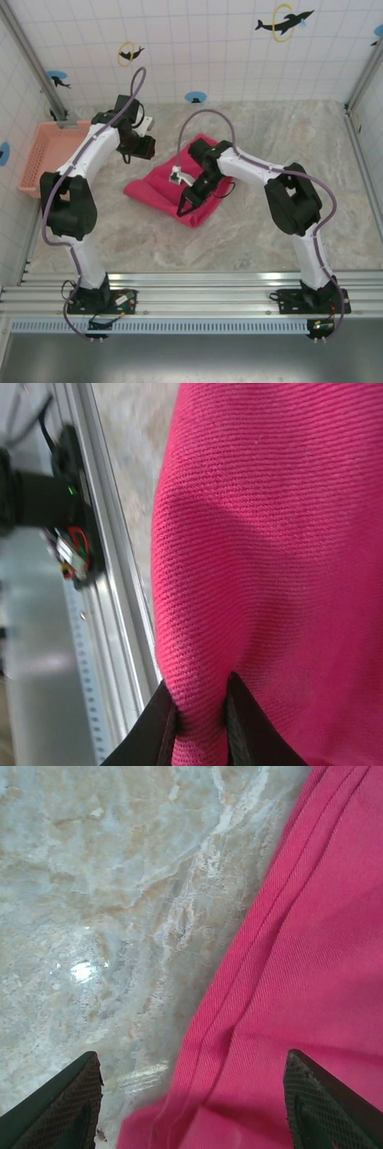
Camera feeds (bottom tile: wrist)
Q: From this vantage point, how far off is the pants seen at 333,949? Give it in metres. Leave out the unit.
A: 0.205
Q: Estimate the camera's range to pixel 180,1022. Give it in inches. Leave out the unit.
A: 8.6
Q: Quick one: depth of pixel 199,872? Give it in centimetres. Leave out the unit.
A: 21.6
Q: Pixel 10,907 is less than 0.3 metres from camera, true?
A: yes
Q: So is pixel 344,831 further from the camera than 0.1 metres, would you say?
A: yes
